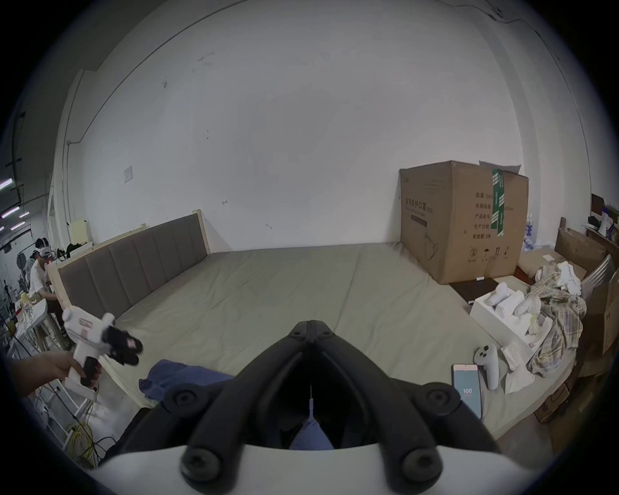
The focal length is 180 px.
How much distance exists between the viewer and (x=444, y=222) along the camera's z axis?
23.58 inches

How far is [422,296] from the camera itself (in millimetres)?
580

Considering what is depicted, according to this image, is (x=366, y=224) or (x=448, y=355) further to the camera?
(x=366, y=224)

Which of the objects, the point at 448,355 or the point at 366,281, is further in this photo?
the point at 366,281

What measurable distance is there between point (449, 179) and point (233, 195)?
1316 millimetres

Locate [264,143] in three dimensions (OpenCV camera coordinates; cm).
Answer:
(-30.7, -71.3, 110.4)

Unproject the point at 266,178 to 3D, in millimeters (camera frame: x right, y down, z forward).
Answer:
(-296, -479, 1185)

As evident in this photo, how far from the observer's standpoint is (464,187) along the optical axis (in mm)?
492

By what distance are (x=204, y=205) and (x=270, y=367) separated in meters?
1.54

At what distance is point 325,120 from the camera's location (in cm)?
100.3

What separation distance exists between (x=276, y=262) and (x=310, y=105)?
41.35 inches

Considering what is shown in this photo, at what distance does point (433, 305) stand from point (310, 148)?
1.10 m

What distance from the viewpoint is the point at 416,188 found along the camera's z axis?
834 millimetres

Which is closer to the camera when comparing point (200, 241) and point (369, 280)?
point (369, 280)

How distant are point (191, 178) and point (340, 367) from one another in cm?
164.9

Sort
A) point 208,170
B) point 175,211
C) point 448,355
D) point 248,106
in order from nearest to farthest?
point 448,355
point 248,106
point 208,170
point 175,211

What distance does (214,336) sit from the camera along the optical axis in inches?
19.57

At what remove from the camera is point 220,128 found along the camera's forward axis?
42.82 inches

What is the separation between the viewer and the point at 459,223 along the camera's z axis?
54.0cm

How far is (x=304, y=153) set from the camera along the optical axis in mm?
1099

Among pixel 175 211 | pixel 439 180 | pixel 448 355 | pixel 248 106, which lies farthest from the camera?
pixel 175 211

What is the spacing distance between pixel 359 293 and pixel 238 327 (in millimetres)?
454

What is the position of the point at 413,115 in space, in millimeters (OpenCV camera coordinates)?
(696, -882, 884)
